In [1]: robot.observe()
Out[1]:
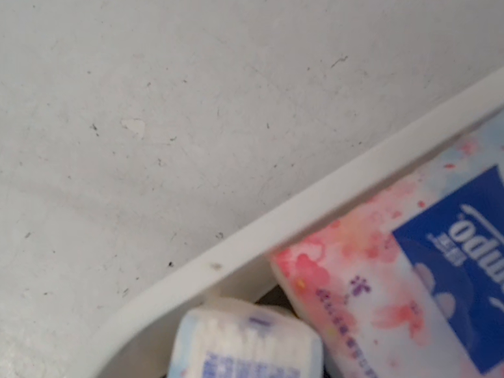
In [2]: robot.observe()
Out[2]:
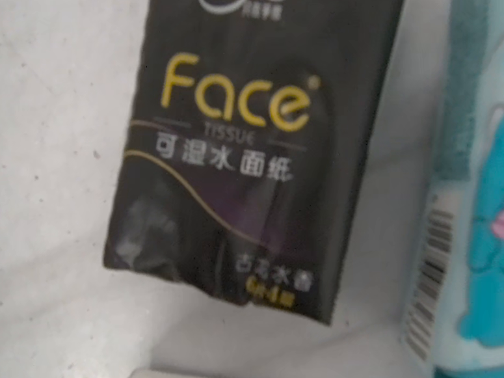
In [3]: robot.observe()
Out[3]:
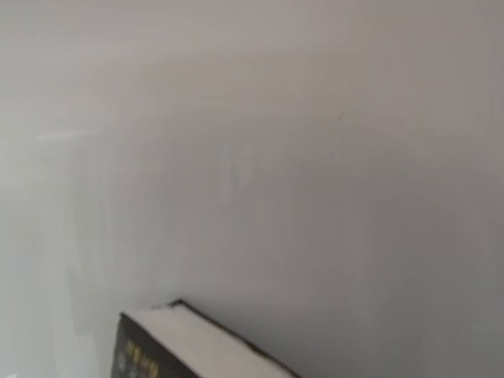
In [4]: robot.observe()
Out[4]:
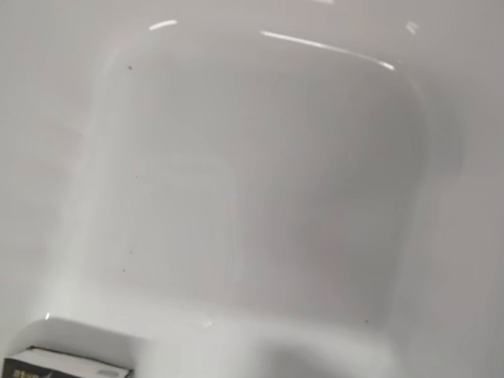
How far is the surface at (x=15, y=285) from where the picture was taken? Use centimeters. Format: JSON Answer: {"estimate_cm": 17.4}
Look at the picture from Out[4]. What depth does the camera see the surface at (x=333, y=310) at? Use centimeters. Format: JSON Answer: {"estimate_cm": 16.6}
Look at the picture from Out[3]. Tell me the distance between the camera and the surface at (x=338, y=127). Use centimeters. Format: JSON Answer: {"estimate_cm": 9.2}
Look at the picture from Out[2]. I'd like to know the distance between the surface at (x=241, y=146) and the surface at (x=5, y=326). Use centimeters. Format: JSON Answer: {"estimate_cm": 8.0}
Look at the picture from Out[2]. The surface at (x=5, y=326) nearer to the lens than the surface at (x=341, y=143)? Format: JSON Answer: {"estimate": false}
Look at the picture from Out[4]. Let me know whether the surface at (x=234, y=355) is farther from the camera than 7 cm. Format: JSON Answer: {"estimate": true}
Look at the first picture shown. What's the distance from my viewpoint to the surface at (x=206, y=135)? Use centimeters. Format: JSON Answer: {"estimate_cm": 15.6}
